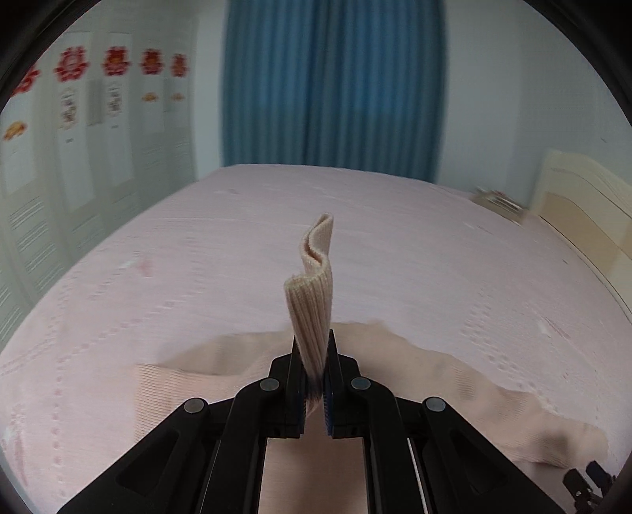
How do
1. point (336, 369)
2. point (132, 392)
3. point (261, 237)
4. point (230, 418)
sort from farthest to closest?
1. point (261, 237)
2. point (132, 392)
3. point (336, 369)
4. point (230, 418)

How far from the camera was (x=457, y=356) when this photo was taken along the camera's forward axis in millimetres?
308

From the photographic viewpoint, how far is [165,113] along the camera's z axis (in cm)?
141.6

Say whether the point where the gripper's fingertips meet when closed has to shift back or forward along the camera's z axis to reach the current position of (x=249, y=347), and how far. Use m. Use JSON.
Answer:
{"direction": "forward", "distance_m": 0.177}

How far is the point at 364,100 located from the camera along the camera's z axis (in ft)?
4.922

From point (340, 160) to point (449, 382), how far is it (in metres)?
1.854

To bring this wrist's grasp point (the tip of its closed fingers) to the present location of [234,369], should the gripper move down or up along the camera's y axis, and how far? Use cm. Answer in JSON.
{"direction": "down", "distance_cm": 8.5}

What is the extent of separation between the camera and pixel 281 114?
1.661m

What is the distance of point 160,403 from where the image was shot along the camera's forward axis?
0.744ft

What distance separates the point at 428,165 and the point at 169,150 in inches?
85.78

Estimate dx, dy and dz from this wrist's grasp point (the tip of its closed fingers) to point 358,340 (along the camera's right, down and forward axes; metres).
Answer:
(0.066, 0.057, 0.191)

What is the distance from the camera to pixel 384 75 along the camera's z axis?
1342 millimetres

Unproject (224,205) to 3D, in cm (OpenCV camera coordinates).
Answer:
(-28.9, -22.7, 76.3)

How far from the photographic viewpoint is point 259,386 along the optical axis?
7.7 centimetres

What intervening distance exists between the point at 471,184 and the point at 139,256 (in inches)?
90.12

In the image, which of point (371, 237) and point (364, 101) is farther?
point (364, 101)

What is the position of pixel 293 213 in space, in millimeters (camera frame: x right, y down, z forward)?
(-52, -176, 710)

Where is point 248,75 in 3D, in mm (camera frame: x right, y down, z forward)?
(-510, -1624, 1469)

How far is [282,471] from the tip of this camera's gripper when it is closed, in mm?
168

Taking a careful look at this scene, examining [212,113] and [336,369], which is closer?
[336,369]

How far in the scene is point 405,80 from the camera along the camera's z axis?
1331 mm

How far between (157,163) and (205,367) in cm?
195.2

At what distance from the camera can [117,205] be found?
1.225 metres

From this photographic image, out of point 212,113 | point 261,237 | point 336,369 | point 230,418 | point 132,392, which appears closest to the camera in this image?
point 230,418

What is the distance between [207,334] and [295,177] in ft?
3.079

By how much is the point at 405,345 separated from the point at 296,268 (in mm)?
256
